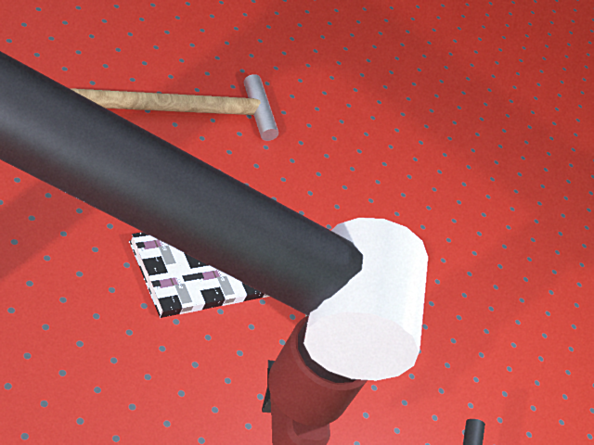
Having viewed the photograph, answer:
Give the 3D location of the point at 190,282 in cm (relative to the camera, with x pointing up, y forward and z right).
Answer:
(-7.5, 119.7, -13.2)

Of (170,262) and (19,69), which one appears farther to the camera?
(170,262)

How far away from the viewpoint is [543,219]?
1.53 m

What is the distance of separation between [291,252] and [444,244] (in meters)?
0.81

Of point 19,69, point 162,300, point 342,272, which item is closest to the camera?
point 19,69

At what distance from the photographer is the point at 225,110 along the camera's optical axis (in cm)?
140.8

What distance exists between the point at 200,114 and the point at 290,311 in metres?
0.34

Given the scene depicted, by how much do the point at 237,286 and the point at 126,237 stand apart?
0.15m

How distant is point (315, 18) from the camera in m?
1.65

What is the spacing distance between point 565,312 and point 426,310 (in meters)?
0.24

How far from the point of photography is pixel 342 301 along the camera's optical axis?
0.65m

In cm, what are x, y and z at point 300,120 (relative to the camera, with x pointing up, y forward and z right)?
(15.7, 147.5, 0.5)

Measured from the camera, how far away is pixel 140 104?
4.427 feet

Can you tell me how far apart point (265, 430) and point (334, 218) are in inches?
14.32

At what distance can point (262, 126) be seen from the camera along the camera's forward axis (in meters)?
1.41

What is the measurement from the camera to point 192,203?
2.044ft

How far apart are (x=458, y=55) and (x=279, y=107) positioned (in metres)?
0.42

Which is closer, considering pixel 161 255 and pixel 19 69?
pixel 19 69

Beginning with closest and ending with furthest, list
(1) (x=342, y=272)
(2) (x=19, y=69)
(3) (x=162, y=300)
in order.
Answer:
(2) (x=19, y=69) < (1) (x=342, y=272) < (3) (x=162, y=300)

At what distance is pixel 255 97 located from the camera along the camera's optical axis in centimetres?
143.5

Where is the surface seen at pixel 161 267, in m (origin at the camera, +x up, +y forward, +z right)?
(-0.056, 1.195, -0.169)

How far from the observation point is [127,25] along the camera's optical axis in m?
1.47

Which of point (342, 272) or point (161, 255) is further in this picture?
point (161, 255)
